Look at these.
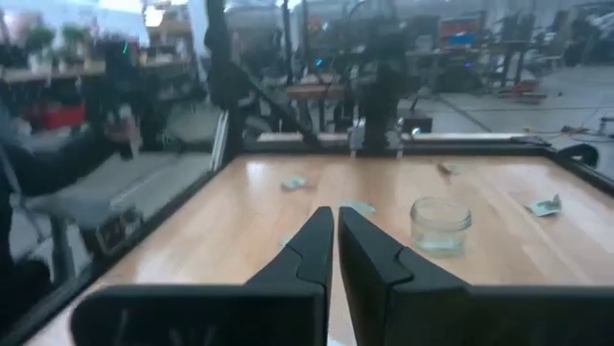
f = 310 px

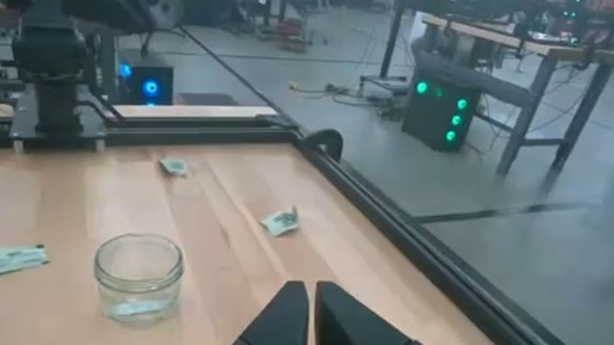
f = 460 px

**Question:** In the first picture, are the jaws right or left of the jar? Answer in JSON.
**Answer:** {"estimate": "left"}

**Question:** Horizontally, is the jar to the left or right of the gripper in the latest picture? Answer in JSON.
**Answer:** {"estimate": "left"}

